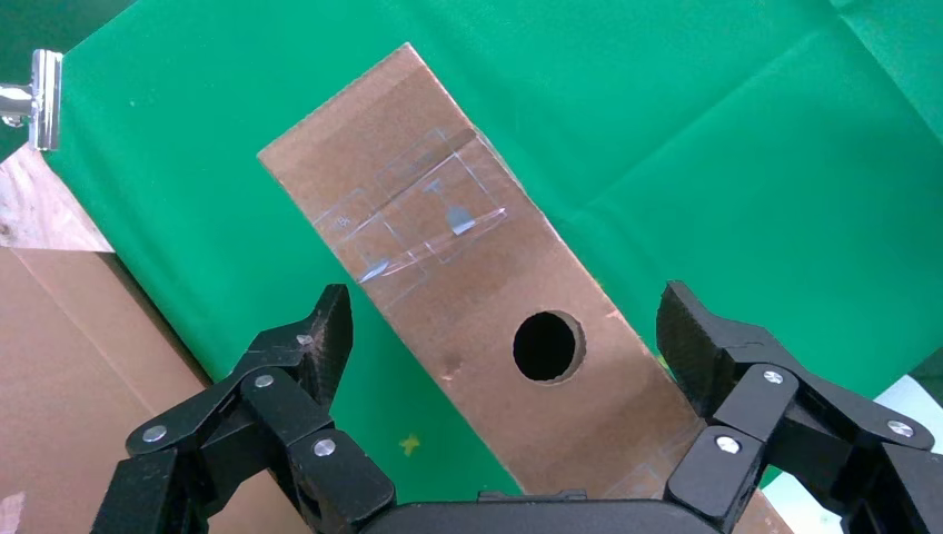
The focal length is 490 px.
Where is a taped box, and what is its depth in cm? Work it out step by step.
Location: (400, 184)
Edge pixels: (417, 357), (563, 242)
Apparent size = sqrt((563 - 417)^2 + (357 - 242)^2) = 186 px
Real size: about 5.2 cm
Depth = focal length * real size / apparent size = 490 * 5.2 / 186 = 13.7 cm
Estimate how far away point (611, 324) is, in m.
0.136
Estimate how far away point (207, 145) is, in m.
0.352
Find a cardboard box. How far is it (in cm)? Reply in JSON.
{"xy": [99, 367], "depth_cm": 27.6}
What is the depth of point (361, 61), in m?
0.358
